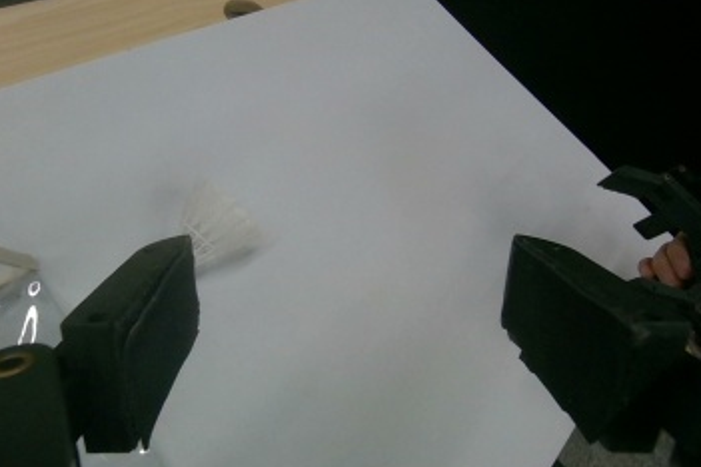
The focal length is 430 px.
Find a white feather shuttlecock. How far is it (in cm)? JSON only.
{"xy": [218, 222], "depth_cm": 29.0}
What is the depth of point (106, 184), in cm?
32.7
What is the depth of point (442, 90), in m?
0.49
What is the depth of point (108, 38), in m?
0.41
